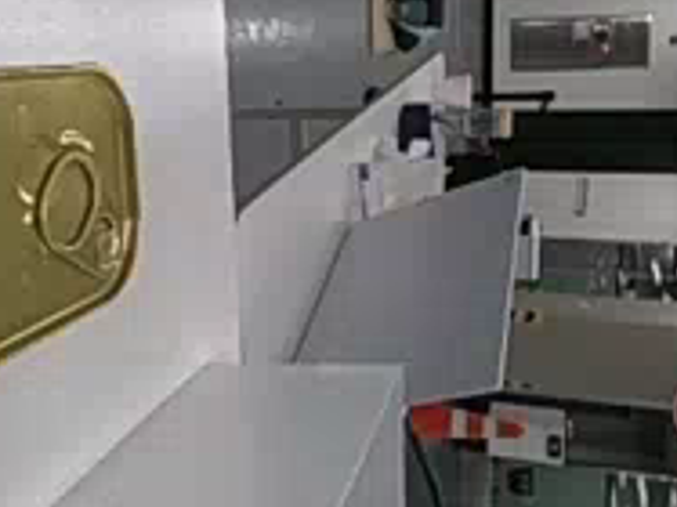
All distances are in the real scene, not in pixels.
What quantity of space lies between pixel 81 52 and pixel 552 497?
1179.2cm

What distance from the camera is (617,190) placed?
34.275ft

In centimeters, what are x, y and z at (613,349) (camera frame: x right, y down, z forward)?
(258.8, 89.2, 787.4)

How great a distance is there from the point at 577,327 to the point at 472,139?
21.762 feet

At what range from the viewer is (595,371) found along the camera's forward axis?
25.935 ft

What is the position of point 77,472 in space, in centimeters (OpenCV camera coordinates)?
(-8.9, 7.4, 26.5)

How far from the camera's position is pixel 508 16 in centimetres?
1033.8

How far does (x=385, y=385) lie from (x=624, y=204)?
424.25 inches

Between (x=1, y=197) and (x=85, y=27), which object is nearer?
(x=1, y=197)

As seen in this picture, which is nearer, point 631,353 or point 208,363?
point 208,363

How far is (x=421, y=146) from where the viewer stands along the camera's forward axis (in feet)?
3.729

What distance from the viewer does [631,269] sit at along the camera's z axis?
34.865ft

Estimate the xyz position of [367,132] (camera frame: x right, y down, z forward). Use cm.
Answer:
(3.9, -17.5, 111.9)

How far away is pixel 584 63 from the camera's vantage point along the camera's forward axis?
1020.5cm

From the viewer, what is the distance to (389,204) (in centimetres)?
116.3

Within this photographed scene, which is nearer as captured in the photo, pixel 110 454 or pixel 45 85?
pixel 45 85

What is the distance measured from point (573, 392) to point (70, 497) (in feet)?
26.682

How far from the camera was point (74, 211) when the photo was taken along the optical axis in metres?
0.167

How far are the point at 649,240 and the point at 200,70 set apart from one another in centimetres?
1089.4

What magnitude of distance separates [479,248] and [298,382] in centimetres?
54.7

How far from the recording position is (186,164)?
33.5 centimetres

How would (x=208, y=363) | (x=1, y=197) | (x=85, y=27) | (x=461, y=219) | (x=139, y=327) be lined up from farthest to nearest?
1. (x=461, y=219)
2. (x=208, y=363)
3. (x=139, y=327)
4. (x=85, y=27)
5. (x=1, y=197)

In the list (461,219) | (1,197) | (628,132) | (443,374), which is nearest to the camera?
(1,197)
